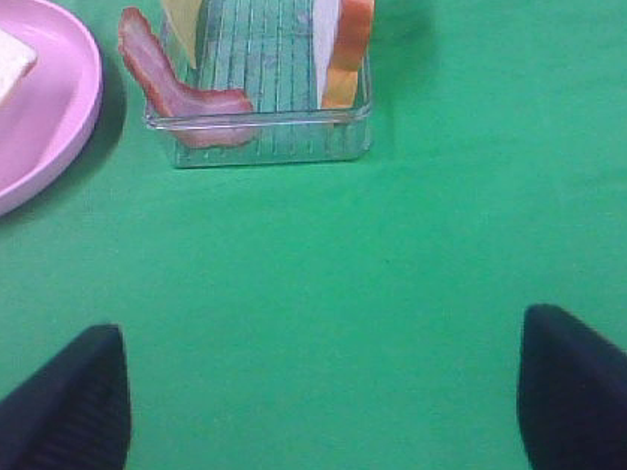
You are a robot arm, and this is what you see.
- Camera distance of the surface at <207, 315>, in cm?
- About 39.7 cm.
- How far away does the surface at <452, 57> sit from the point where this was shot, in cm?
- The depth is 50.1 cm.
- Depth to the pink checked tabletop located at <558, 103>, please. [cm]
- There isn't a pink checked tabletop in this view.
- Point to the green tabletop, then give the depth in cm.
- <460, 247>, 41.2 cm
